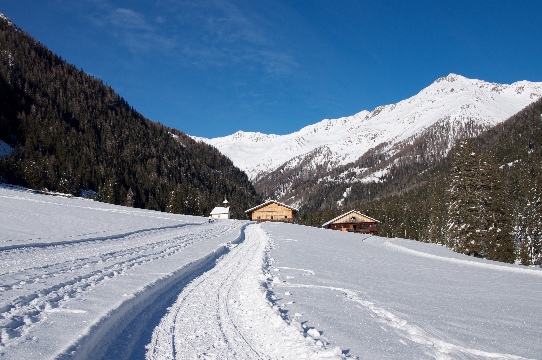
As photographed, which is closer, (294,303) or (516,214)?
(294,303)

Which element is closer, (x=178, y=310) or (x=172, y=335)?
(x=172, y=335)

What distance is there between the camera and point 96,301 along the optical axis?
17.2 ft

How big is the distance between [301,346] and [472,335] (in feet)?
8.52

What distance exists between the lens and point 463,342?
4.01 m

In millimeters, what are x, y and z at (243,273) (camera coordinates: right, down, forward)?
(-896, 3009, 9188)

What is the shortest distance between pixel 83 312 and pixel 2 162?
265ft

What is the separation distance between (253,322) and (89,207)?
39890mm

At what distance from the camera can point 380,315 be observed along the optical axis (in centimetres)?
528

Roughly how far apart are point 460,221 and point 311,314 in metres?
27.5

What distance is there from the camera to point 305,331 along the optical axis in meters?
4.38

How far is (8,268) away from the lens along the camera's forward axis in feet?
25.9

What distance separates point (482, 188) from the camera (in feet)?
88.0

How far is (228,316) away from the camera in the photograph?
17.9 feet

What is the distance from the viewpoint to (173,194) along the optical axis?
75.4m

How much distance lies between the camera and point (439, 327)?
460 cm

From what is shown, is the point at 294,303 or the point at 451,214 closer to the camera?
the point at 294,303

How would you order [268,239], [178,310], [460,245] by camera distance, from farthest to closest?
[460,245] > [268,239] > [178,310]

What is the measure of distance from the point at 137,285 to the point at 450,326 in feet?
20.5

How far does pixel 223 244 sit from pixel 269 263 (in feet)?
18.0

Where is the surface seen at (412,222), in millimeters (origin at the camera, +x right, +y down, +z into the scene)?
(39199, 11737, 79746)

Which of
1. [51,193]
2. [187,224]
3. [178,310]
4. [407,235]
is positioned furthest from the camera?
[407,235]

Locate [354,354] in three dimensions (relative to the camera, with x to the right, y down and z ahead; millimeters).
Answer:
(1046, 2199, 3622)
